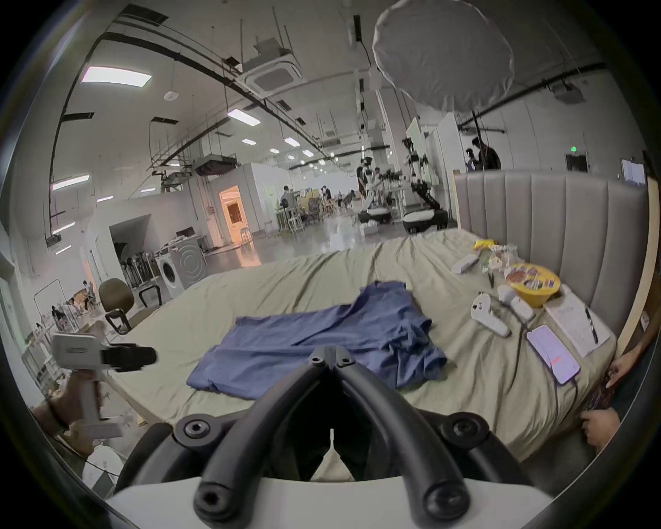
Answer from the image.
How far from the camera would you say point (x=307, y=287) is in m? Reply in plain English.
0.79 meters.
How far back from the lens is point (x=197, y=172) in m? Reply in plain English.
5.57 meters from the camera.
For this image, is point (x=185, y=165) less than 10 meters away from the camera? (yes/no)
Yes.
Depth to point (x=235, y=105), please. I need it in m. Reply in plain English.
I'd estimate 3.56 meters.
